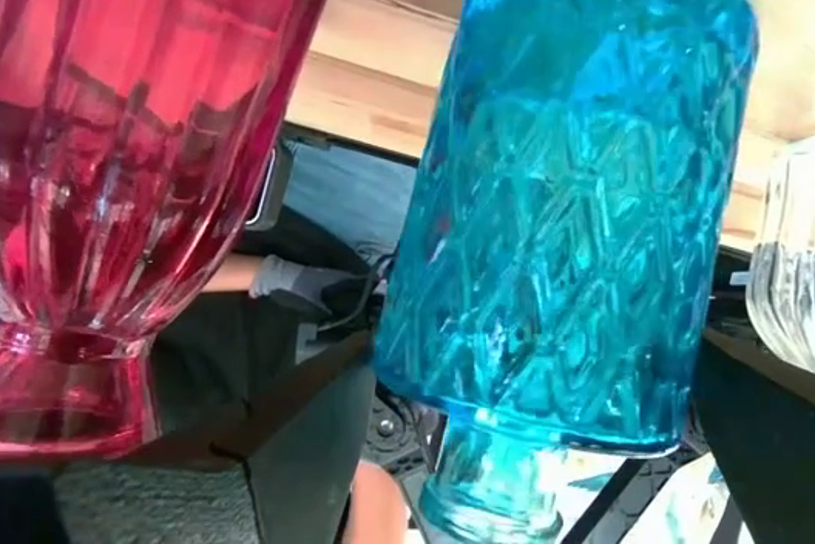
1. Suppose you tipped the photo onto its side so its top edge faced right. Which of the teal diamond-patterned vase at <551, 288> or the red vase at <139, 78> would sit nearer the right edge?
The red vase
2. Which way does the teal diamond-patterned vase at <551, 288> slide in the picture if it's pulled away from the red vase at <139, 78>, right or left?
Right
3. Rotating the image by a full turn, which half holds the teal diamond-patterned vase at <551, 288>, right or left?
Right
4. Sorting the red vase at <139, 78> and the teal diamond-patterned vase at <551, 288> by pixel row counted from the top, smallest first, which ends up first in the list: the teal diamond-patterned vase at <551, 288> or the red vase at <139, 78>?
The red vase
